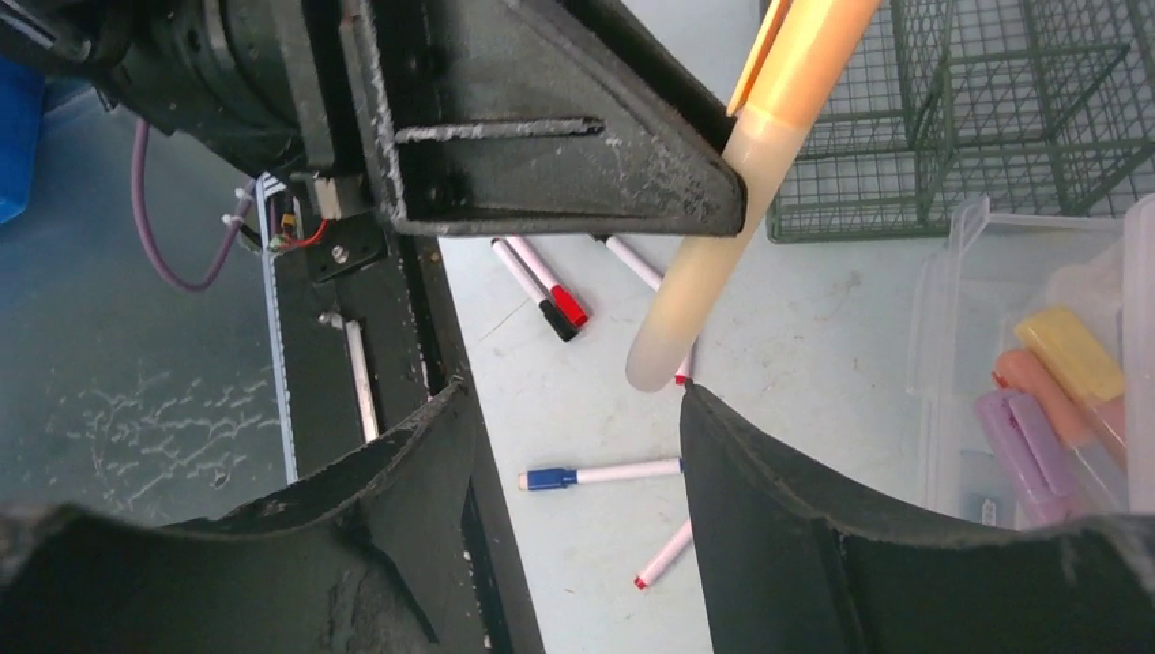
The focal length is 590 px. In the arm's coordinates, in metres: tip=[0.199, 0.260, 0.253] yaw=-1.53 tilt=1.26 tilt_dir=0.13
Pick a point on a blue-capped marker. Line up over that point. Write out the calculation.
Blue-capped marker: at (550, 477)
Where the gripper would land: (681, 485)
Error right in the image ≈ -0.083 m
Error up in the image ≈ 0.006 m
Image right, in the arm's axes = (cos(yaw), sin(yaw)) = (cos(-1.53), sin(-1.53)) = (0.041, -0.999)
Image up, in the arm's axes = (-sin(yaw), cos(yaw)) = (0.999, 0.041)
Move = error right · image right + error up · image up = -0.083 · (0.041, -0.999) + 0.006 · (0.999, 0.041) = (0.003, 0.083) m
New position = tip + move = (0.199, 0.260) + (0.003, 0.083) = (0.202, 0.343) m
Distance to move = √(0.003² + 0.083²) = 0.083 m
Lined up before the move (within 0.02 m)? 0.083 ≥ 0.02, so no
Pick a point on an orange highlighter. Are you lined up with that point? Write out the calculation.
Orange highlighter: at (1020, 374)
Where the gripper would land: (681, 485)
Error right in the image ≈ 0.161 m
Error up in the image ≈ 0.034 m
Image right, in the arm's axes = (cos(yaw), sin(yaw)) = (cos(-1.53), sin(-1.53)) = (0.041, -0.999)
Image up, in the arm's axes = (-sin(yaw), cos(yaw)) = (0.999, 0.041)
Move = error right · image right + error up · image up = 0.161 · (0.041, -0.999) + 0.034 · (0.999, 0.041) = (0.041, -0.159) m
New position = tip + move = (0.199, 0.260) + (0.041, -0.159) = (0.240, 0.101) m
Distance to move = √(0.041² + (-0.159)²) = 0.164 m
Lined up (within 0.02 m)? 0.164 ≥ 0.02, so no
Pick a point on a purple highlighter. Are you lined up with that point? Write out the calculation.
Purple highlighter: at (1020, 435)
Where the gripper would land: (681, 485)
Error right in the image ≈ 0.151 m
Error up in the image ≈ 0.007 m
Image right, in the arm's axes = (cos(yaw), sin(yaw)) = (cos(-1.53), sin(-1.53)) = (0.041, -0.999)
Image up, in the arm's axes = (-sin(yaw), cos(yaw)) = (0.999, 0.041)
Move = error right · image right + error up · image up = 0.151 · (0.041, -0.999) + 0.007 · (0.999, 0.041) = (0.013, -0.151) m
New position = tip + move = (0.199, 0.260) + (0.013, -0.151) = (0.212, 0.109) m
Distance to move = √(0.013² + (-0.151)²) = 0.152 m
Lined up (within 0.02 m)? 0.152 ≥ 0.02, so no
